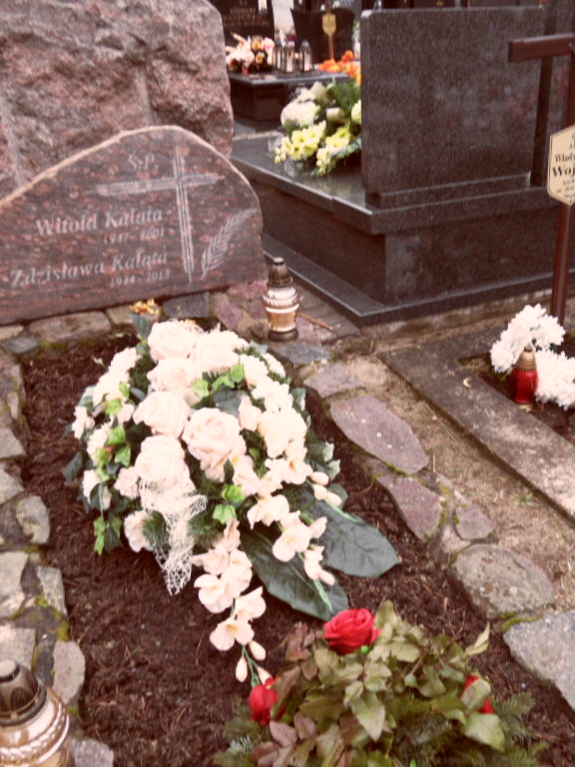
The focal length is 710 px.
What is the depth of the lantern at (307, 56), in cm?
780.0
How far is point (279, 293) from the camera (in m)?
2.50
